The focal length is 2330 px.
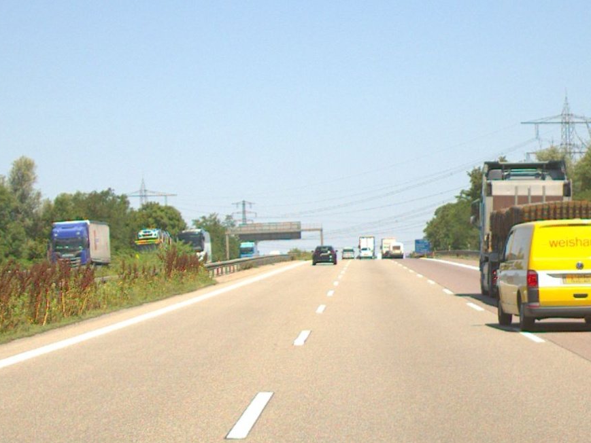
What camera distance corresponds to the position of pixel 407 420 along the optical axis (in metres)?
19.5

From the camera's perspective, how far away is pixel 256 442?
17.8 meters

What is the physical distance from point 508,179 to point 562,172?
156 centimetres

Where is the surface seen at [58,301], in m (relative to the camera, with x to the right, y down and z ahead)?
(-4.83, 1.61, 47.59)

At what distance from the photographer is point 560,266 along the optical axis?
127ft

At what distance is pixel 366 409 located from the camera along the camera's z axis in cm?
2100

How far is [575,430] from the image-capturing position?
18418 mm

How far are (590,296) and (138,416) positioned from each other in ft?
62.3

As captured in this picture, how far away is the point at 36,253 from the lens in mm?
42954

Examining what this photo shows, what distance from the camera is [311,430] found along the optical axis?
61.3ft

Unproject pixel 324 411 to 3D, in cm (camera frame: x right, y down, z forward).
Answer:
(25, 167, 2057)

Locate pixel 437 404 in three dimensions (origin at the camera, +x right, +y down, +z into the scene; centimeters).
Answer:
(131, 168, 2140)

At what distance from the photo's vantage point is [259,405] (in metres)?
21.5

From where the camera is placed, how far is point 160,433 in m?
18.7

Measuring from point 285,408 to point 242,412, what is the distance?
692 millimetres
